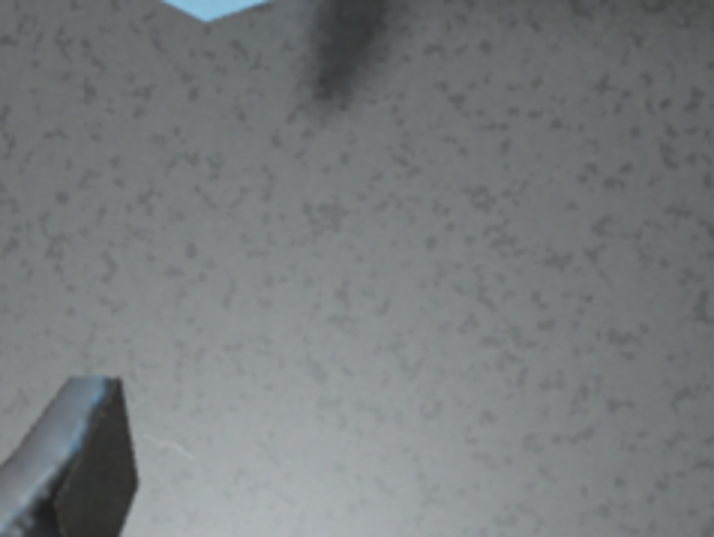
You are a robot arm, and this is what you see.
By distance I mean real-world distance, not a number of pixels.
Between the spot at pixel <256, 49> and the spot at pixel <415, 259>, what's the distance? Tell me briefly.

Around 0.060 m.

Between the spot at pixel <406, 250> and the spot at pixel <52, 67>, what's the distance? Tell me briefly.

Around 0.096 m.

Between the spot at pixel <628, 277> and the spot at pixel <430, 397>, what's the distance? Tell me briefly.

Around 0.051 m.

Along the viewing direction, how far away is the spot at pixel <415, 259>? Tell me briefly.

That's 0.166 m.

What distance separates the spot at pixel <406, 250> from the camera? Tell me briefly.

Roughly 0.166 m from the viewpoint.

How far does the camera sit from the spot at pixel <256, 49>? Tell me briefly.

Looks like 0.164 m.

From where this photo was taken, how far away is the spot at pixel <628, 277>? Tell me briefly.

Close to 0.160 m.

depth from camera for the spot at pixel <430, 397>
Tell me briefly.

Approximately 0.171 m.

